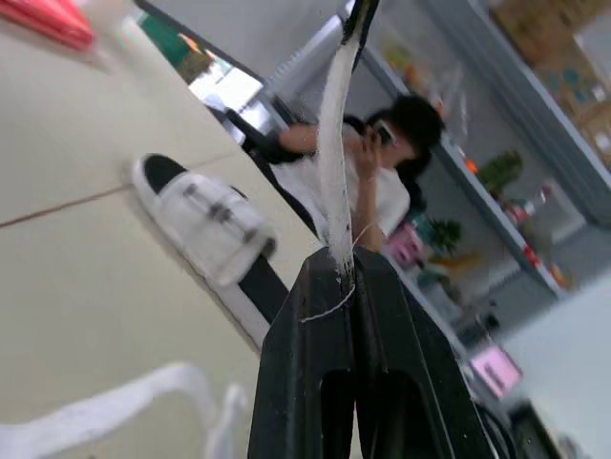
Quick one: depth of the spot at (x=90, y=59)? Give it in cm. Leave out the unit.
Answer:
43.4
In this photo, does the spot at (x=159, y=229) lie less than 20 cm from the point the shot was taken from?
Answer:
No
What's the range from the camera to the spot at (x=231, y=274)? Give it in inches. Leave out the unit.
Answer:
13.7
